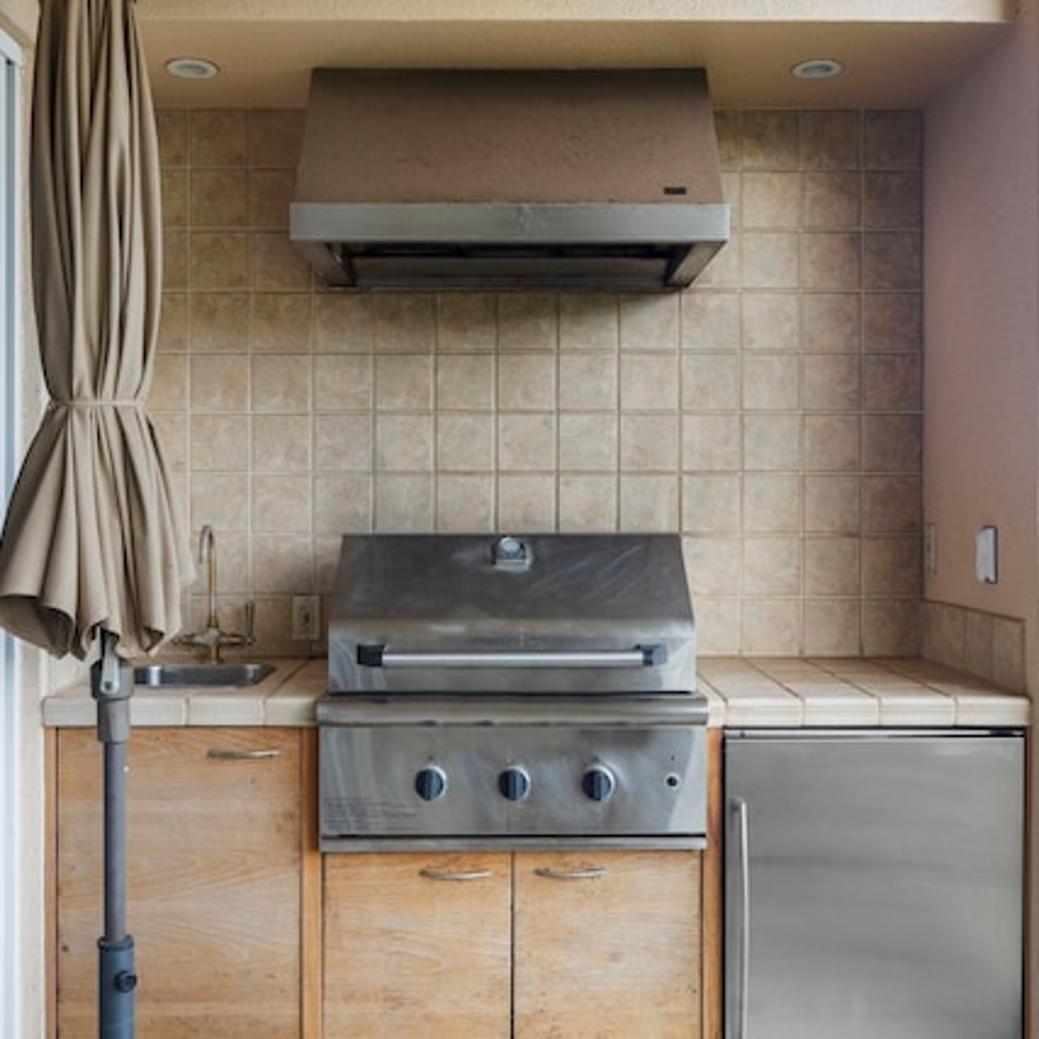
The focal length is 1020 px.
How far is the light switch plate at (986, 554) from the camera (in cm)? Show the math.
Edges: (986, 525), (986, 584)
True size ≈ 13.0 cm
Size in the image = 584 - 525 = 59 px
Depth = focal length × true size / size in the image = 1020 × 13.0 / 59 = 224.7 cm
